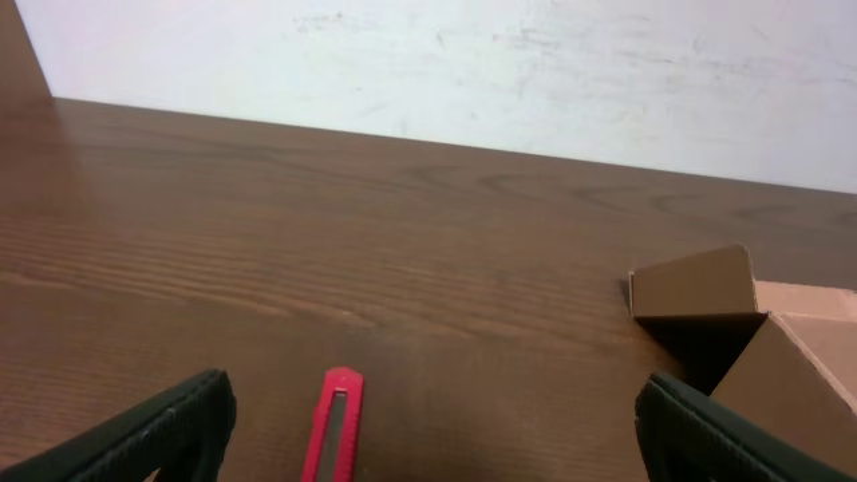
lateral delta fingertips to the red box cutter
left: 5.2 cm

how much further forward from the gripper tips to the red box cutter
roughly 9.1 cm

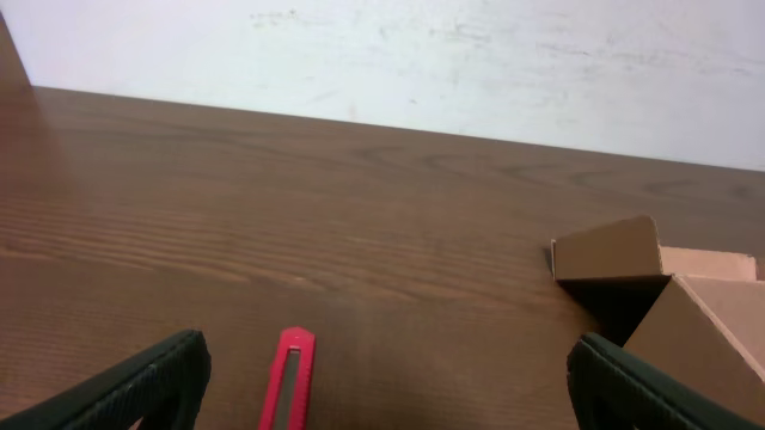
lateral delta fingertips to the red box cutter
left: 6.0 cm

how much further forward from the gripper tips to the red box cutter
roughly 8.6 cm

